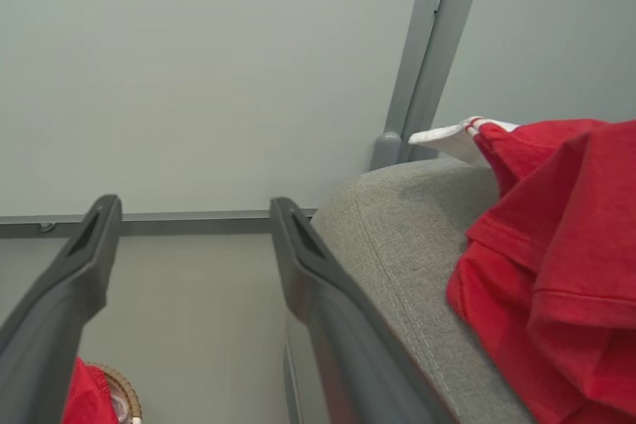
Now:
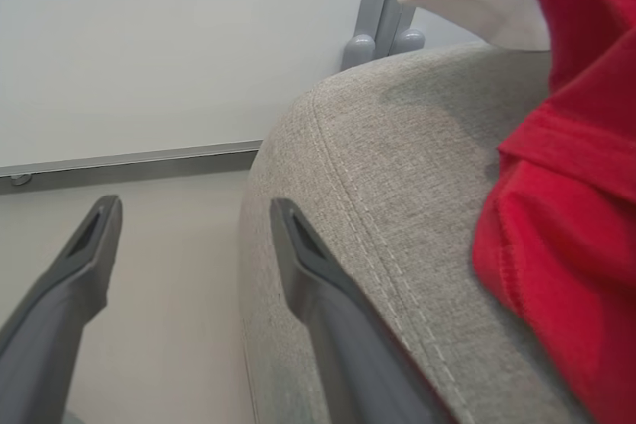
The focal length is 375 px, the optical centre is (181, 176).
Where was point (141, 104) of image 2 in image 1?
[206, 172]
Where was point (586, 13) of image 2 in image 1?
[503, 168]
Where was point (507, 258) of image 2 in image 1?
[462, 292]
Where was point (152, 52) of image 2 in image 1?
[221, 134]
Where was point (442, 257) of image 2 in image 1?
[431, 293]
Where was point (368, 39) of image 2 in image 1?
[395, 135]
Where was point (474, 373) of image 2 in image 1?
[444, 352]
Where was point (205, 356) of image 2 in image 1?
[252, 389]
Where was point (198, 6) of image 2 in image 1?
[261, 104]
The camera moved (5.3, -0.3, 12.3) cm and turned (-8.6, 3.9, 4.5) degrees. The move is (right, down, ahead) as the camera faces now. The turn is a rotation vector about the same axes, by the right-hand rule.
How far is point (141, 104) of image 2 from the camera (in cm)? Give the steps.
Same point in image 1: (206, 172)
Lens distortion: small
Corrected for the turn = (206, 172) rotated by (8.6, -3.9, -4.5) degrees = (178, 114)
Parallax in x = 178 − 141 = 37 px
Pixels from centre = 178 − 181 = -3 px
Depth = (focal length × move right − pixels from centre × move ahead) / parallax = (375 × 5.3 − (-3) × 12.3) / 37 = (1987.5 − (-36.9)) / 37 = 2024.4 / 37 = 54.7 cm
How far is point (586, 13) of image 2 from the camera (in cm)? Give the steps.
Same point in image 1: (503, 168)
Lens distortion: too large to triangulate
Depth ≈ 10.8 cm
